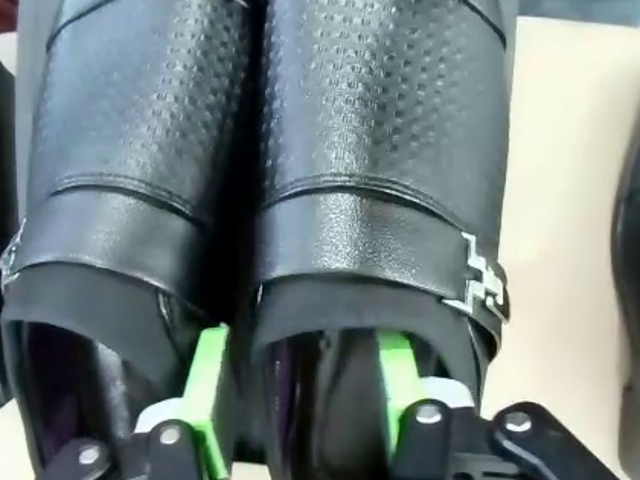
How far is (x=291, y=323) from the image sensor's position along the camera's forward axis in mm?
115

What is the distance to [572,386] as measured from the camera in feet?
1.02

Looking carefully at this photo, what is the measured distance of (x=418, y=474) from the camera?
0.09 m

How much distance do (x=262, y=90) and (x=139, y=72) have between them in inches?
1.51

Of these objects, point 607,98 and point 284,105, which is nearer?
point 284,105

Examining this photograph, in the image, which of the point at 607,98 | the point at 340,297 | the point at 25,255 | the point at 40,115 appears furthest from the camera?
the point at 607,98

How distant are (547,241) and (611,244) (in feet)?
0.14

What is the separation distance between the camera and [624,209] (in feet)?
0.98

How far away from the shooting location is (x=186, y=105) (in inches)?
6.16

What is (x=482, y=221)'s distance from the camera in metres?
0.14

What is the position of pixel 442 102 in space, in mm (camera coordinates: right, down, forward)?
(34, -37, 146)

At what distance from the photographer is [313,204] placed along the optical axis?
0.12m

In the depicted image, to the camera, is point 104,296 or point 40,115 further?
point 40,115

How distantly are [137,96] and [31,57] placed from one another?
9.9 centimetres

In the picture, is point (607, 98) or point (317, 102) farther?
point (607, 98)

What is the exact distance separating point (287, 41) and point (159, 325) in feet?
0.28

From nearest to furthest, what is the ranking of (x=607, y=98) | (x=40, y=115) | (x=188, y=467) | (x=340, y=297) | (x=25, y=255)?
(x=188, y=467)
(x=340, y=297)
(x=25, y=255)
(x=40, y=115)
(x=607, y=98)

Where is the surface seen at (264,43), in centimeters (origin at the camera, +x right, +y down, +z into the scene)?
(-1.7, -6.1, 16.5)

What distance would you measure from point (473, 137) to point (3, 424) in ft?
1.14

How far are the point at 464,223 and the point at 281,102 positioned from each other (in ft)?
0.20

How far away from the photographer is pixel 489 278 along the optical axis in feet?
0.43

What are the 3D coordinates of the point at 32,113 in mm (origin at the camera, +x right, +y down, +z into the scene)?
(-126, -54, 217)

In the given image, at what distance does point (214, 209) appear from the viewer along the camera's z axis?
15.7 centimetres
